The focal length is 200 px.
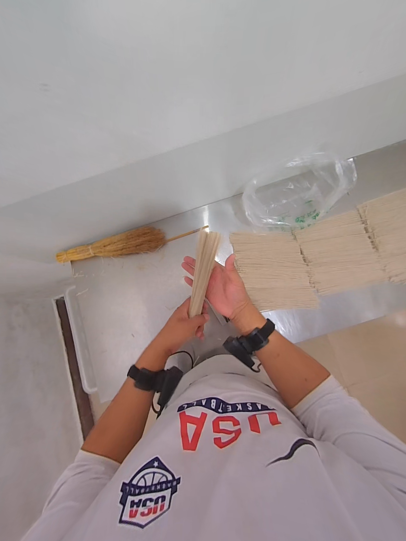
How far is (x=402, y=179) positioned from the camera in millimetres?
745

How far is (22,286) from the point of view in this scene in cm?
119.0

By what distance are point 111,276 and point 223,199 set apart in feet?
1.74

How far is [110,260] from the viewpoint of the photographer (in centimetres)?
77.3

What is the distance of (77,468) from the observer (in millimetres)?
300

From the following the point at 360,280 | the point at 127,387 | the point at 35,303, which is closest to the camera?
the point at 127,387

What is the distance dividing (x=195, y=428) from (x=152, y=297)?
1.694ft

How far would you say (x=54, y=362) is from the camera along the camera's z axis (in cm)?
126.5

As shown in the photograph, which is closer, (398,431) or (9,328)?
(9,328)

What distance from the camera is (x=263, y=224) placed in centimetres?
63.0

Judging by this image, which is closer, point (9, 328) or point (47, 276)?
point (9, 328)

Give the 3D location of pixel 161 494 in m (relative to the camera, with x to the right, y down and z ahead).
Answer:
(-0.044, 0.236, 0.207)

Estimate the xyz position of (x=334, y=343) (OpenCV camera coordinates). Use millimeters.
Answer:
(1010, 565, 1510)

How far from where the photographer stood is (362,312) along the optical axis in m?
0.71

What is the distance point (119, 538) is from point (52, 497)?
0.20 meters

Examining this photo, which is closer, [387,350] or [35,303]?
[35,303]

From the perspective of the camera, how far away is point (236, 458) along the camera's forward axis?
0.22 meters

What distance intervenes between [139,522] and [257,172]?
0.84m

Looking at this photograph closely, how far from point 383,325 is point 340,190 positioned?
1.37m

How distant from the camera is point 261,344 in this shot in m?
0.39

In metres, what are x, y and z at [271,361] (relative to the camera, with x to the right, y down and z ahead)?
(0.135, 0.177, 0.383)

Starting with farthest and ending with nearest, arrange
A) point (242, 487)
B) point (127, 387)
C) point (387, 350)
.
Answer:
1. point (387, 350)
2. point (127, 387)
3. point (242, 487)

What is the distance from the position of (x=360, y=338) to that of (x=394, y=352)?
8.68 inches
